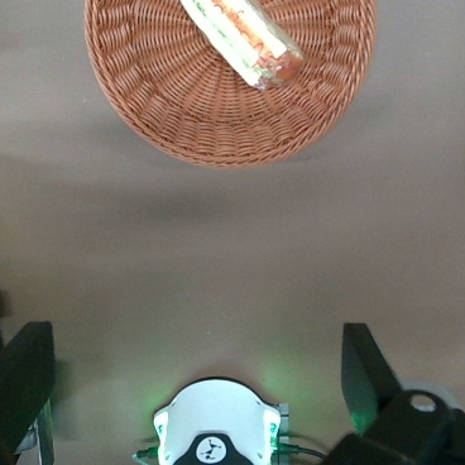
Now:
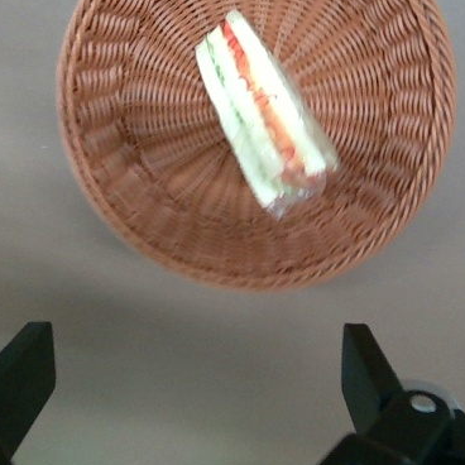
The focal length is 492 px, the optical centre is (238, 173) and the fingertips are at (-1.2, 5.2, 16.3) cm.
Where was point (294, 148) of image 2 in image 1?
[263, 42]
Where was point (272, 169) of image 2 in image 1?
[251, 60]
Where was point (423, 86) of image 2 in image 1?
out of view
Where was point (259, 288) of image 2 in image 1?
[267, 160]
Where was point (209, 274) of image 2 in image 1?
[229, 159]
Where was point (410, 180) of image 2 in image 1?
[355, 53]
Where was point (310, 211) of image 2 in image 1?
[291, 98]
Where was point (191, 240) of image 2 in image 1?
[211, 139]
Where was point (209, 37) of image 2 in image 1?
out of view
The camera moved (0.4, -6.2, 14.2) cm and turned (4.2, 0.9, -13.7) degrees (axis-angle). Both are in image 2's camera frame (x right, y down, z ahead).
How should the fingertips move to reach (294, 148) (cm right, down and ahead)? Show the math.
In image 1: (263, 42)
Lens distortion: small
Corrected for the turn = (263, 42) rotated by (-4.2, -0.9, 13.7) degrees = (281, 88)
Shift in y = 88 - 148 = -60 px
Pixels from centre = 88 - 173 = -85 px
Depth = (focal length · move down - pixels from centre · move ahead) / shift = (492 · (-6.2) - (-85) · 14.2) / (-60) = (-3050.4 - (-1207)) / (-60) = -1843.4 / (-60) = 30.7 cm
Right of the camera = (x - centre x) · depth / focal length = (294 - 238) · 30.7 / 492 = 3.5 cm
Down from the camera = (y - centre y) · depth / focal length = (148 - 173) · 30.7 / 492 = -1.6 cm
Offset = (right, down, depth) - fingertips = (3.5, -1.6, 30.7) - (-1.2, 5.2, 16.3) = (4.7, -6.8, 14.4) cm
Between the fingers? no
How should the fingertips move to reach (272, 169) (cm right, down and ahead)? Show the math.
In image 1: (251, 60)
Lens distortion: small
Corrected for the turn = (251, 60) rotated by (-4.2, -0.9, 13.7) degrees = (265, 102)
Shift in y = 102 - 169 = -67 px
Pixels from centre = 102 - 173 = -71 px
Depth = (focal length · move down - pixels from centre · move ahead) / shift = (492 · (-6.2) - (-71) · 14.2) / (-67) = (-3050.4 - (-1008.2)) / (-67) = -2042.2 / (-67) = 30.5 cm
Right of the camera = (x - centre x) · depth / focal length = (272 - 238) · 30.5 / 492 = 2.1 cm
Down from the camera = (y - centre y) · depth / focal length = (169 - 173) · 30.5 / 492 = -0.2 cm
Offset = (right, down, depth) - fingertips = (2.1, -0.2, 30.5) - (-1.2, 5.2, 16.3) = (3.3, -5.4, 14.2) cm
Between the fingers? no
